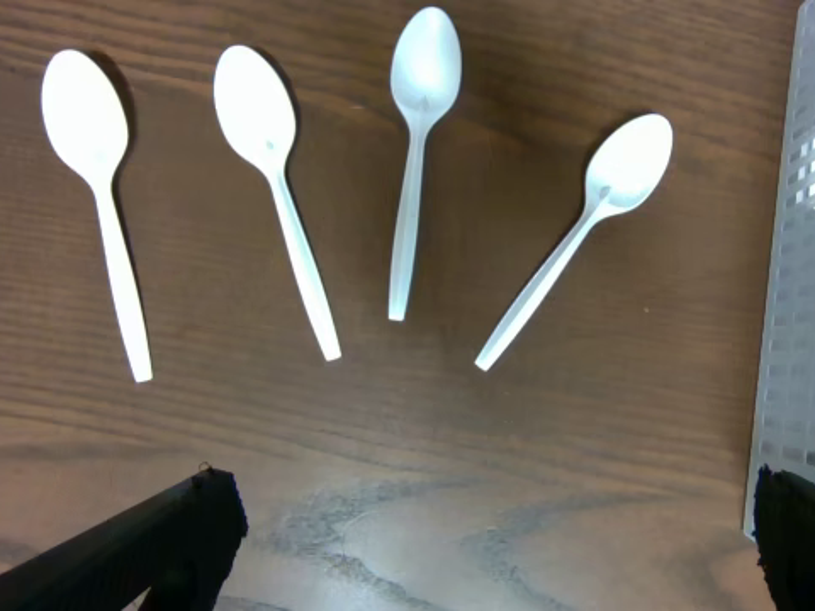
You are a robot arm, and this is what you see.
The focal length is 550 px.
The white plastic utensil at column 82, row 102 sits 27.8 centimetres from the camera.
In gripper coordinates, the offset from the fingertips to the spoon at column 629, row 163 is 7.6 centimetres right, 1.0 centimetres up and 23.8 centimetres forward.
To be in line with the white plastic utensil at column 82, row 102, the fingertips should slide 20.9 centimetres left.
